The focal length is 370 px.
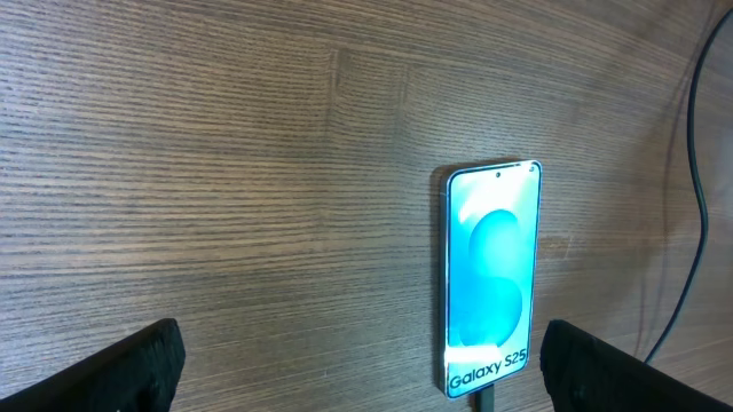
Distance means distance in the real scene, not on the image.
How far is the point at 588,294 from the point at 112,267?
12.19 inches

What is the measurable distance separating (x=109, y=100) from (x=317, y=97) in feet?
0.256

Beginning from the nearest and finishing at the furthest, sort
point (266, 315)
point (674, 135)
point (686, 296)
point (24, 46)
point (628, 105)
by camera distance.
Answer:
1. point (24, 46)
2. point (266, 315)
3. point (628, 105)
4. point (674, 135)
5. point (686, 296)

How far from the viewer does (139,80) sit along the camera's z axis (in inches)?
5.26

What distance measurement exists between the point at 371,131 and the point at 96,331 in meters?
0.141

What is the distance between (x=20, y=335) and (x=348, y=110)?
0.153 m

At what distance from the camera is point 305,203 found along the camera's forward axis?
17.1 cm

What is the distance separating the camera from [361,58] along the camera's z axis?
0.169 m

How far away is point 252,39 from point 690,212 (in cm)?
39.4

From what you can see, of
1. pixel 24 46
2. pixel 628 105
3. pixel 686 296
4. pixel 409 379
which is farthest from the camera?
pixel 686 296

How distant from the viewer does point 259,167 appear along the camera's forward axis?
15.9 centimetres

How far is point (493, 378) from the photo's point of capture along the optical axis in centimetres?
24.1

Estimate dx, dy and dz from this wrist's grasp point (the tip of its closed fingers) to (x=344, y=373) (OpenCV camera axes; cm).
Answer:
(-1.2, 5.6, 10.4)

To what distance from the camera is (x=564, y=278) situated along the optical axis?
10.61 inches

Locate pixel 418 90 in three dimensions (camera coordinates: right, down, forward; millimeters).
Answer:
(26, -58, 186)

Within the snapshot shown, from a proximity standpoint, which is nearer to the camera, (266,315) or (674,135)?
(266,315)

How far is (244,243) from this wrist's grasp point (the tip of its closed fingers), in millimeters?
87

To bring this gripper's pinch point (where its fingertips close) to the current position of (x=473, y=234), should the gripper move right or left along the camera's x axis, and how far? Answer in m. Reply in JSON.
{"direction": "right", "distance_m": 0.061}

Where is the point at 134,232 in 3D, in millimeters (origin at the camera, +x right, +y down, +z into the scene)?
(-90, 10, 142)

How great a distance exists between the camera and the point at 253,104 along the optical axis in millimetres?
153

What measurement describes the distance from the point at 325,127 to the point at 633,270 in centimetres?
29.6

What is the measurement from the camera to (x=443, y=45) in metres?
0.187

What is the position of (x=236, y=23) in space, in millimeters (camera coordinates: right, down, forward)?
(-51, -72, 144)

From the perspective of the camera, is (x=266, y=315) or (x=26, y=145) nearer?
(x=26, y=145)

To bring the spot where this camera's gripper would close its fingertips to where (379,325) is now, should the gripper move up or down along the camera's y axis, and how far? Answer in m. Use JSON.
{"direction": "down", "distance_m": 0.031}

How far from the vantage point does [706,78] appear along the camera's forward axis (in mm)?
302

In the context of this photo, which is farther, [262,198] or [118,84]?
[262,198]
